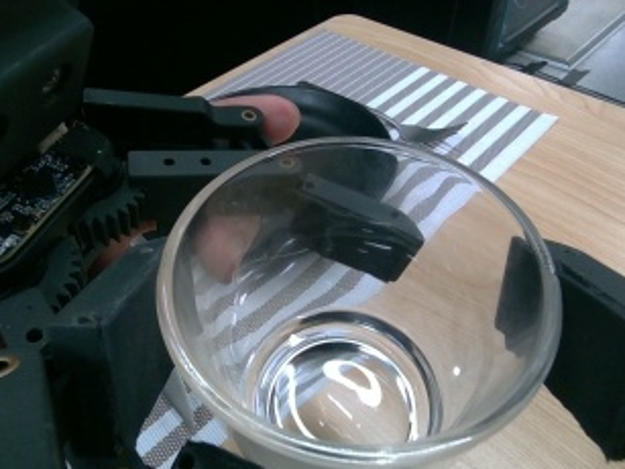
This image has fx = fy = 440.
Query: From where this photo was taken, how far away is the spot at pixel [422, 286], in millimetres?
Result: Relative to the camera, the spot at pixel [422, 286] sits at a depth of 117 millimeters.
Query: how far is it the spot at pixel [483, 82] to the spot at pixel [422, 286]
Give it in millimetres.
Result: Measured in 3D, the distance from the spot at pixel [483, 82] to the spot at pixel [422, 286] is 393 millimeters.
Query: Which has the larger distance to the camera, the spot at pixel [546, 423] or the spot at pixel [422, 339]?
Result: Comparing the spot at pixel [546, 423] with the spot at pixel [422, 339], the object at greater depth is the spot at pixel [546, 423].
